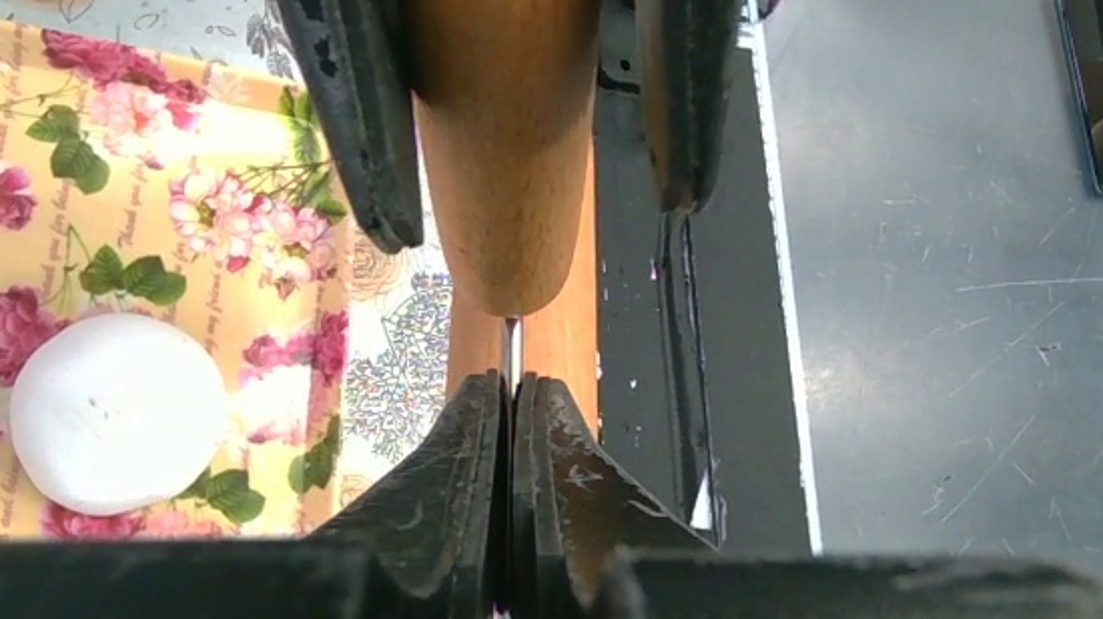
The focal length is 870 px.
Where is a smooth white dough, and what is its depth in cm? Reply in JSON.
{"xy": [121, 405], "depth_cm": 28.3}
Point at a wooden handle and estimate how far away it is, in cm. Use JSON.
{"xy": [504, 9], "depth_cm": 8.6}
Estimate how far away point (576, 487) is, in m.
0.092
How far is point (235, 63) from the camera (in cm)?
36.9
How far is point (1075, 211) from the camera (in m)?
0.605
